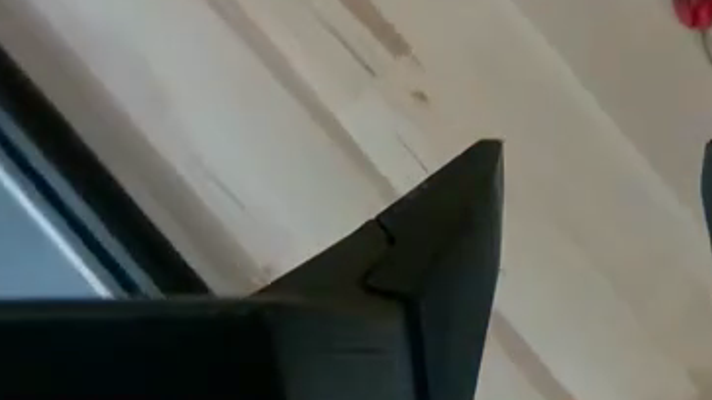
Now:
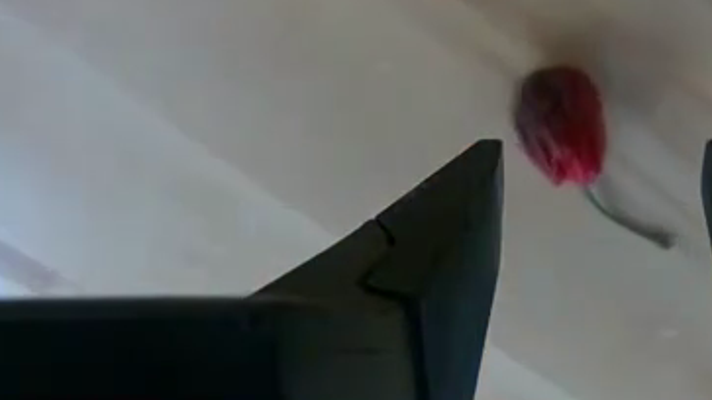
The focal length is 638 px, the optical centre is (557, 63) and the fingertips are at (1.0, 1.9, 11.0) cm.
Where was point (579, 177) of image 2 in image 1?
[703, 22]
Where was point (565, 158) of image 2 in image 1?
[698, 5]
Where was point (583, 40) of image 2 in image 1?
out of view
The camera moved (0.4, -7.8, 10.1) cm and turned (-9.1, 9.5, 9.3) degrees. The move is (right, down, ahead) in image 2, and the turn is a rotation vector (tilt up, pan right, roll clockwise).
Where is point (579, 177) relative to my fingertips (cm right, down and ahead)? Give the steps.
Same point in image 1: (703, 22)
Lens distortion: small
Corrected for the turn = (703, 22) rotated by (9.1, -9.5, -9.3) degrees = (581, -94)
Disparity in y = -94 - 177 = -271 px
Pixels from centre = -94 - 63 = -157 px
Depth = (focal length * move down - pixels from centre * move ahead) / disparity = (638 * (-7.8) - (-157) * 10.1) / (-271) = (-4976.4 - (-1585.7)) / (-271) = -3390.7 / (-271) = 12.5 cm
Right of the camera = (x - centre x) * depth / focal length = (579 - 557) * 12.5 / 638 = 0.4 cm
Down from the camera = (y - centre y) * depth / focal length = (177 - 63) * 12.5 / 638 = 2.2 cm
From the fingertips = (right, down, depth) - fingertips = (0.4, 2.2, 12.5) - (1.0, 1.9, 11.0) = (-0.6, 0.3, 1.5) cm
If I closed now, would that point be between the fingertips? maybe
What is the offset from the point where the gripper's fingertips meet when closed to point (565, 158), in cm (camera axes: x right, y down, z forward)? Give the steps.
Same point in image 1: (698, 5)
Lens distortion: small
Corrected for the turn = (698, 5) rotated by (9.1, -9.5, -9.3) degrees = (573, -111)
Disparity in y = -111 - 158 = -269 px
Pixels from centre = -111 - 63 = -174 px
Depth = (focal length * move down - pixels from centre * move ahead) / disparity = (638 * (-7.8) - (-174) * 10.1) / (-269) = (-4976.4 - (-1757.4)) / (-269) = -3219 / (-269) = 12.0 cm
Right of the camera = (x - centre x) * depth / focal length = (565 - 557) * 12.0 / 638 = 0.2 cm
Down from the camera = (y - centre y) * depth / focal length = (158 - 63) * 12.0 / 638 = 1.8 cm
From the fingertips = (right, down, depth) - fingertips = (0.2, 1.8, 12.0) - (1.0, 1.9, 11.0) = (-0.8, -0.1, 1.0) cm
If I closed now, would that point be between the fingertips? maybe
